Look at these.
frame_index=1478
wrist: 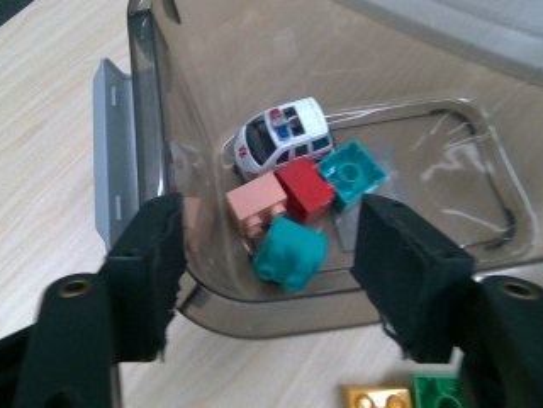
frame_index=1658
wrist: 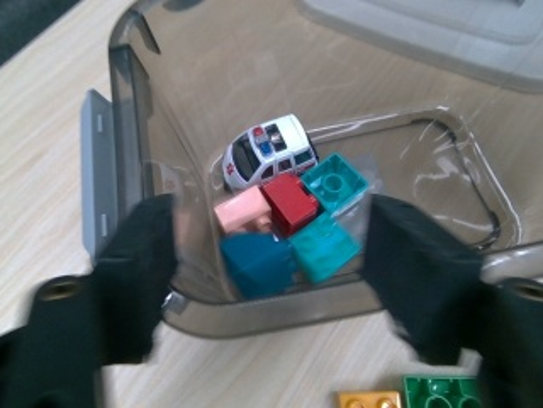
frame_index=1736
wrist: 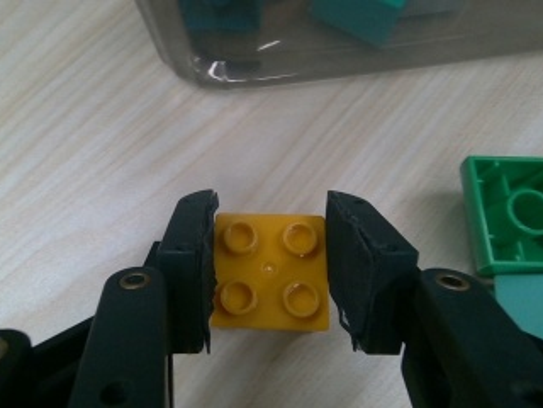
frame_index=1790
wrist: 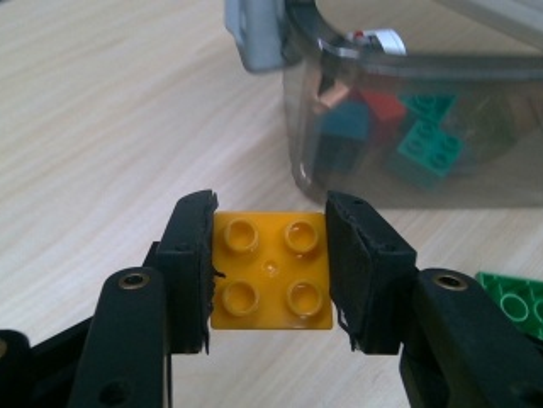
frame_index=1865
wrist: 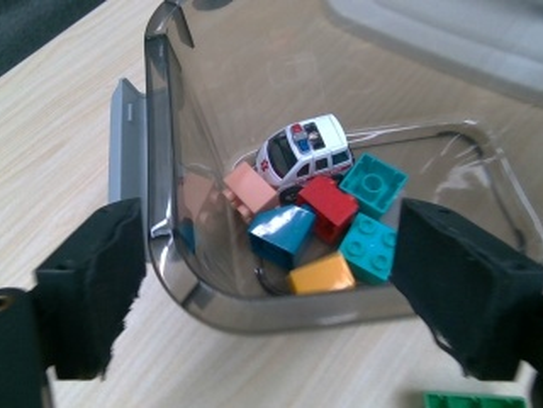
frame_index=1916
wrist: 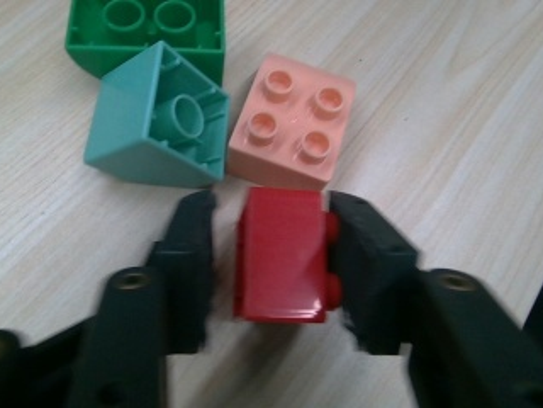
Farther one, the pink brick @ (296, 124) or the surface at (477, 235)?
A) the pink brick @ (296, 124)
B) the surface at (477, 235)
B
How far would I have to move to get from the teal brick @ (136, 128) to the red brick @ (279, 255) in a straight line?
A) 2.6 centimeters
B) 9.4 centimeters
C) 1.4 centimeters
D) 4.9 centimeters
D
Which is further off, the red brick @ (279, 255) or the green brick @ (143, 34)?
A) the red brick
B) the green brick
B
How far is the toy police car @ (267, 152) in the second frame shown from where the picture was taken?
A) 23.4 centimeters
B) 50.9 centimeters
A
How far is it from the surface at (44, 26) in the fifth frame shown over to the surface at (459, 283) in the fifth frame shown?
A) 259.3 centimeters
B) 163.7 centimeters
B
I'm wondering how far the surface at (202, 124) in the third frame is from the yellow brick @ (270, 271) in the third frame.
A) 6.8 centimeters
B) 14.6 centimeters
A
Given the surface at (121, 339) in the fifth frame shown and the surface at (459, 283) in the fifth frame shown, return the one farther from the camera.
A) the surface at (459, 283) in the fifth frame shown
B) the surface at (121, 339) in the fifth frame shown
B
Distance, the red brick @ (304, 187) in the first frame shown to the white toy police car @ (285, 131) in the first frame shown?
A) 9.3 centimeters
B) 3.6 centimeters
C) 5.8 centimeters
B
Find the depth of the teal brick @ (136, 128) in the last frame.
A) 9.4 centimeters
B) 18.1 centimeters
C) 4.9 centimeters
A
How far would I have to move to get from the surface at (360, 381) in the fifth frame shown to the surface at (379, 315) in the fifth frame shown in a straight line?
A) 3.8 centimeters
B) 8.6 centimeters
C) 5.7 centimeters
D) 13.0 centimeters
D
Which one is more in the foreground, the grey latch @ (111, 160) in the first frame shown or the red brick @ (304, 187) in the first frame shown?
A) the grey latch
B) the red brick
A
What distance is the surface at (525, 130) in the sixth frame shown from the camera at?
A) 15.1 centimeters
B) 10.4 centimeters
A
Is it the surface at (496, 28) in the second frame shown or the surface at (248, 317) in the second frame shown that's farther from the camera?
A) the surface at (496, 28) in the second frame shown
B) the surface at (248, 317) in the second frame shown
A
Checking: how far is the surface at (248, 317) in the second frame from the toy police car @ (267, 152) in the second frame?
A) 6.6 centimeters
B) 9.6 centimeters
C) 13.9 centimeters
C
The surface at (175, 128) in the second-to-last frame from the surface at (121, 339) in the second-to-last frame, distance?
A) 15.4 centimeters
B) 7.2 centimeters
A
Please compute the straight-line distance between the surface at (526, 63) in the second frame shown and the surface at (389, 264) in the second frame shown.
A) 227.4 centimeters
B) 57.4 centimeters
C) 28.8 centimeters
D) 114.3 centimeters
C
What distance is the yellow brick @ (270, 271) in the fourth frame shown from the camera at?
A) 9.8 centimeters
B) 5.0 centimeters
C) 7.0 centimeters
A
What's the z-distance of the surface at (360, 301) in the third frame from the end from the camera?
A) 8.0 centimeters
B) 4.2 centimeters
A
